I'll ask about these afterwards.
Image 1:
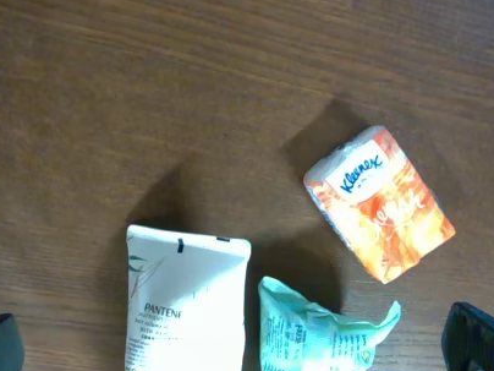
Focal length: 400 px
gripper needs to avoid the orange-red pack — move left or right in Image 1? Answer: Left.
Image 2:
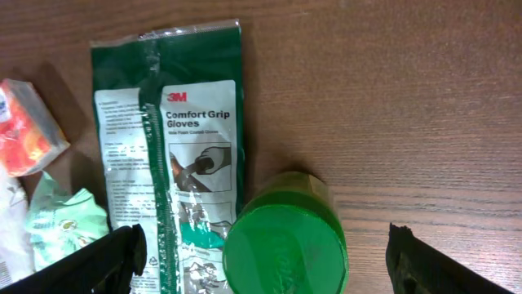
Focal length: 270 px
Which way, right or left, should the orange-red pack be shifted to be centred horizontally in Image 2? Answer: Right.
